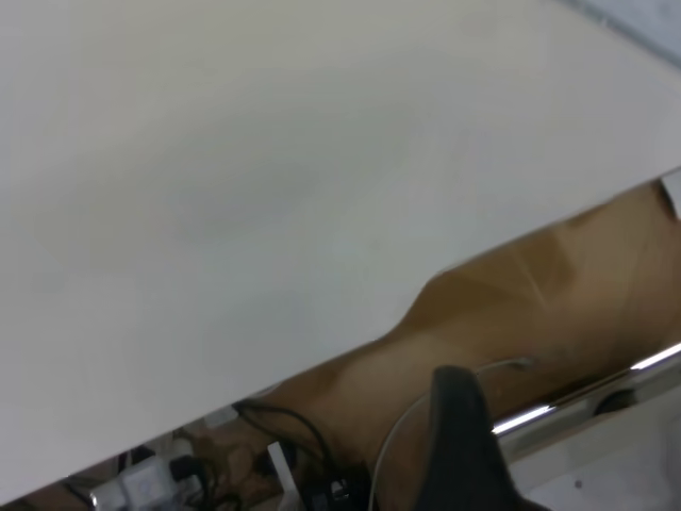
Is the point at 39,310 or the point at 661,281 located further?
the point at 661,281

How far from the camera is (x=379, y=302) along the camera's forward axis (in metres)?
0.435

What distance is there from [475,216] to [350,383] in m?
0.809

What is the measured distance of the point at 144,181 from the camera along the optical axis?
45.0cm

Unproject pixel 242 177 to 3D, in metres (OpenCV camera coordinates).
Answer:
(-0.073, -0.060, 0.452)

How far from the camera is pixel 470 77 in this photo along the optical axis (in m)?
0.465

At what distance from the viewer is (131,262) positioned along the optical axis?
1.444 feet

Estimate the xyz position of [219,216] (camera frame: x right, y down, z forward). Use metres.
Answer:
(-0.088, -0.032, 0.446)

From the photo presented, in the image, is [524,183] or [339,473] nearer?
[524,183]

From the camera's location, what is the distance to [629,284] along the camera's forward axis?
1249 millimetres

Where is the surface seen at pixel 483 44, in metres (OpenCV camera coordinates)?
(0.097, -0.157, 0.470)

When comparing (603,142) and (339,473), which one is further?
(339,473)

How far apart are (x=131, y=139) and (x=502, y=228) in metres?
0.263

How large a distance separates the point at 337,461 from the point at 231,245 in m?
0.831

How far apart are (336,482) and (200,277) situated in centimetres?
83.8

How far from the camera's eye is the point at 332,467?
1.182 metres

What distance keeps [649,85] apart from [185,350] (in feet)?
1.207

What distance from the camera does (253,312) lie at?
43.4 cm

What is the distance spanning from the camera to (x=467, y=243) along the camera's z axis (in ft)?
1.450

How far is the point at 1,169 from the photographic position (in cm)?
45.1
